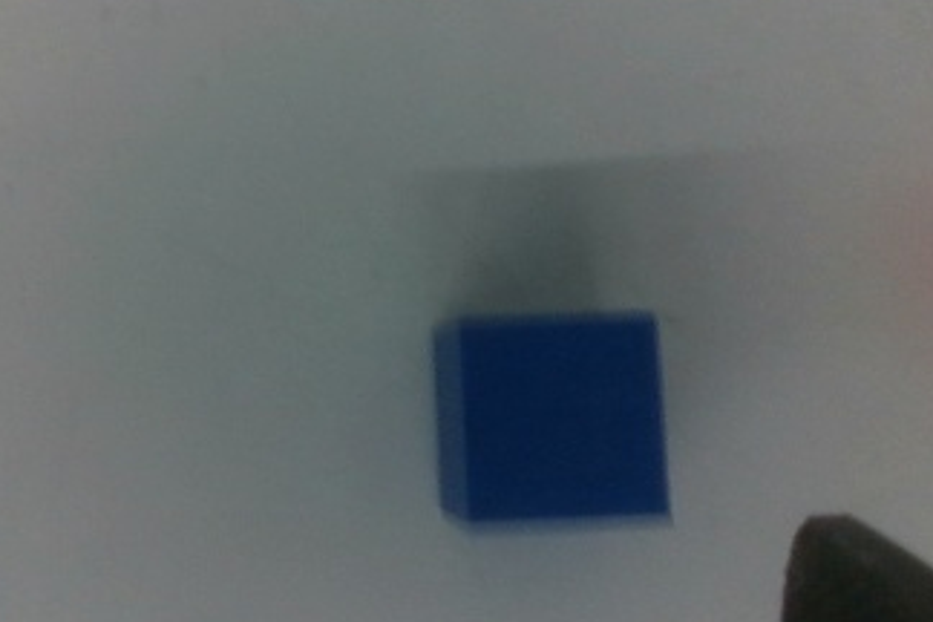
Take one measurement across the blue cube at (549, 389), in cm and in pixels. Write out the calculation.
Actual size ≈ 5.1 cm
Endpoints: (546, 314), (555, 521)
Apparent size = √((555 − 546)² + (521 − 314)²) = 207 px
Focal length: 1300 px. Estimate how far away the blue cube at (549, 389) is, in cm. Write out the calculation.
Distance from the camera = focal length × actual size / apparent size = 1300 × 5.1 / 207 = 32.0 cm
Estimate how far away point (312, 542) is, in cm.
36.5
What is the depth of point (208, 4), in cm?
38.1
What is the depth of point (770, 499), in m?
0.377
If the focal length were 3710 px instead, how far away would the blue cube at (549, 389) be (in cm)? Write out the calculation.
Distance from the camera = focal length × actual size / apparent size = 3710 × 5.1 / 207 = 91.4 cm
